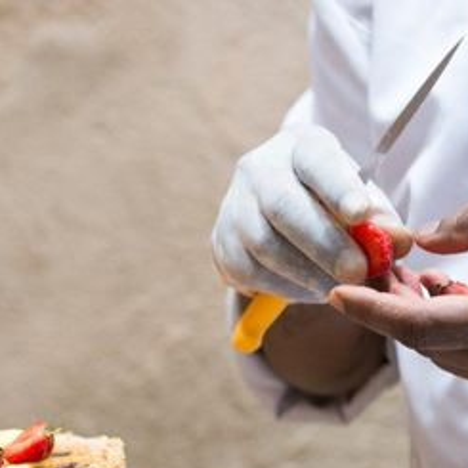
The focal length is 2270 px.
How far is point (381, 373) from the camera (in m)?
1.42
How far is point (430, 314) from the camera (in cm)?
99.5
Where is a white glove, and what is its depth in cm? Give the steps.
Pixel: (297, 218)
Opposite edges: (226, 281), (356, 165)
Size in the image = sqrt((356 - 226)**2 + (281 - 165)**2) = 174 px
Real size ~ 8.5 cm
Depth = focal length * real size / size in the image = 2270 * 8.5 / 174 = 110.9 cm
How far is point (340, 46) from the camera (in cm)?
133.9
